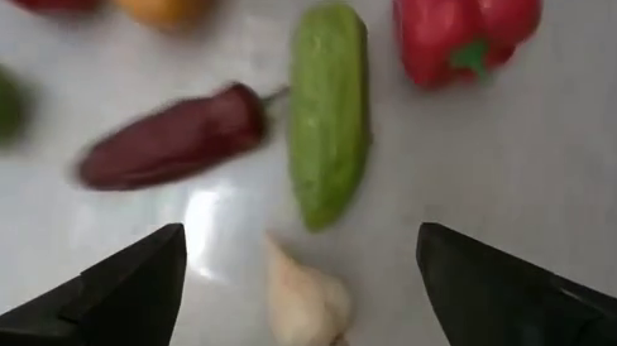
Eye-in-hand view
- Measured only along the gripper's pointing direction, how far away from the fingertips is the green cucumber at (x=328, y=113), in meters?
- 0.109 m
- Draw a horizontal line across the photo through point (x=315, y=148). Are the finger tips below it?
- Yes
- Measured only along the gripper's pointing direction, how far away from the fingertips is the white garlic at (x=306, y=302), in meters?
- 0.076 m
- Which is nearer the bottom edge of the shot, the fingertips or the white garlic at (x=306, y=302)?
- The white garlic at (x=306, y=302)
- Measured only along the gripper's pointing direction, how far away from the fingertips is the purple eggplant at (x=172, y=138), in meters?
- 0.120 m
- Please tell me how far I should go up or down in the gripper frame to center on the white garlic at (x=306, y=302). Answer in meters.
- Down: 0.077 m
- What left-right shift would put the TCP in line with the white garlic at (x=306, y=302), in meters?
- Right: 0.011 m
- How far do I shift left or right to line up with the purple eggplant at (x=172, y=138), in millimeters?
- Left: 61 mm
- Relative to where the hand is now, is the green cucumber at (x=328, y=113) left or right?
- Right
